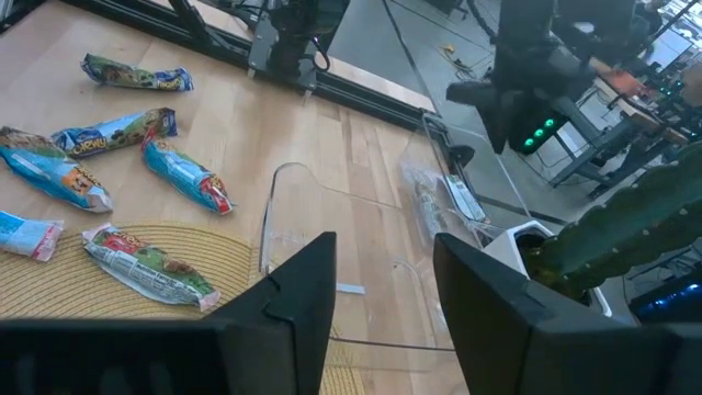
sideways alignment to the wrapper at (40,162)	30.2 cm left
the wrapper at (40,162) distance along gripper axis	22.3 cm
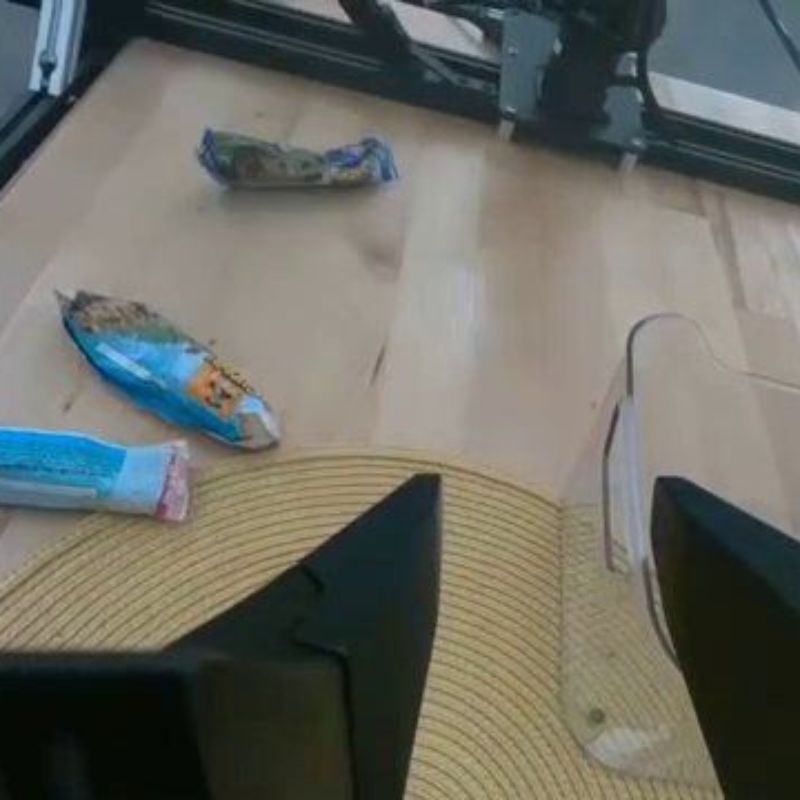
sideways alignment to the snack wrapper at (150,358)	16.6 cm left
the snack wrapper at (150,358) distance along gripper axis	22.5 cm
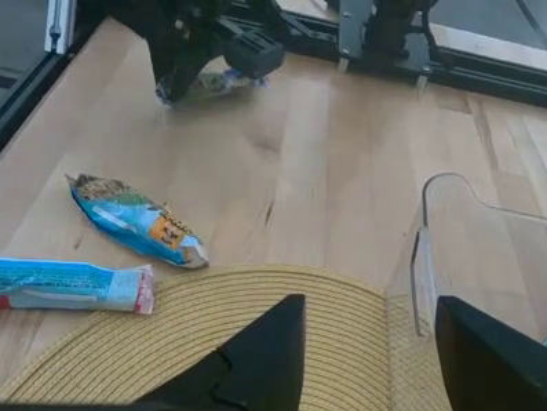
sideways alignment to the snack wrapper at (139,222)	15.2 cm left
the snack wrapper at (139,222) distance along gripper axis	22.1 cm
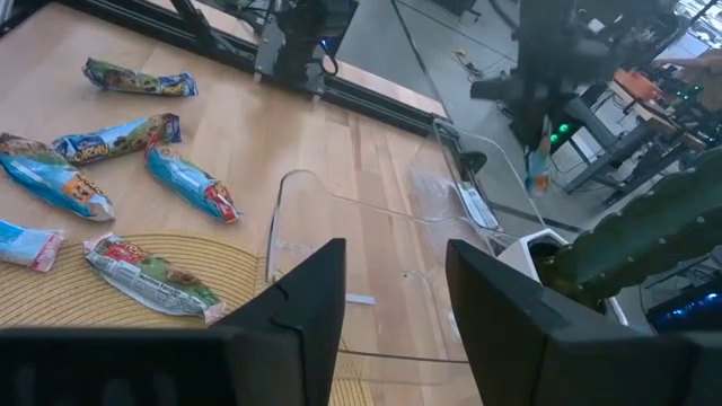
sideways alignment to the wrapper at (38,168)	30.4 cm left
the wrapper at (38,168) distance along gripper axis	22.3 cm
